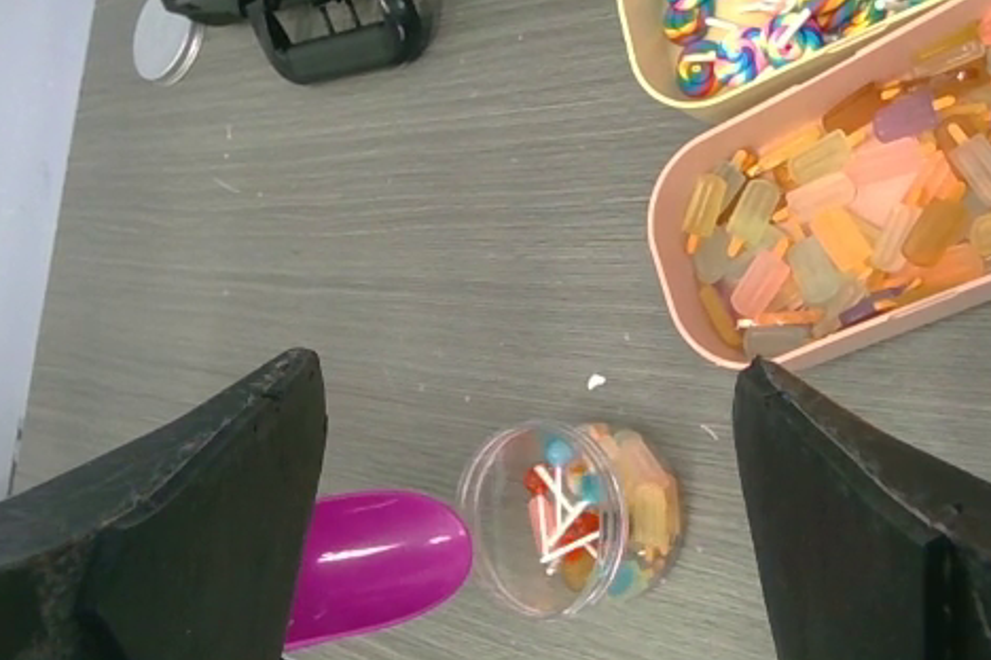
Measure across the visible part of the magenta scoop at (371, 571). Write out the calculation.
Actual size ≈ 5.5 cm
Edge pixels: (353, 493), (385, 626)
Size in pixels = √((385 - 353)² + (626 - 493)²) = 137 px
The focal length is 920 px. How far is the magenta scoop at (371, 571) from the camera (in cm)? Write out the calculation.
Distance = focal length · actual size / size in pixels = 920 · 5.5 / 137 = 36.9 cm
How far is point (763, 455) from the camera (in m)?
0.127
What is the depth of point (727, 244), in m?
0.399
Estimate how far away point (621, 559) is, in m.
0.404
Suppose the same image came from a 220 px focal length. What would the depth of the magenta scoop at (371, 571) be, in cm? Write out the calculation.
Distance = focal length · actual size / size in pixels = 220 · 5.5 / 137 = 8.8 cm
